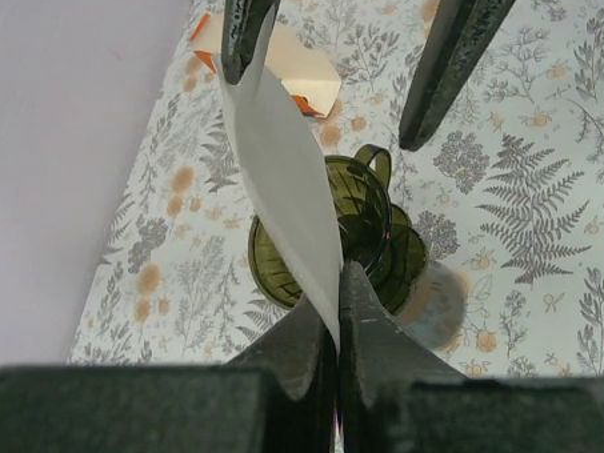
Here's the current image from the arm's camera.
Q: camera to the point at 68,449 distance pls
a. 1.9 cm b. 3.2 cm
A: b.
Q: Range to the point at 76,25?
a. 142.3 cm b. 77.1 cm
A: b.
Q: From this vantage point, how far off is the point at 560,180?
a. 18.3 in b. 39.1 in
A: a.
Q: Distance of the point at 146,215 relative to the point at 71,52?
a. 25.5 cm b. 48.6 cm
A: a.
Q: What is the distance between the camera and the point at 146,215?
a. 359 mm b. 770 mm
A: b.
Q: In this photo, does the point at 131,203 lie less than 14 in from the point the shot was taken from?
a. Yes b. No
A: b.
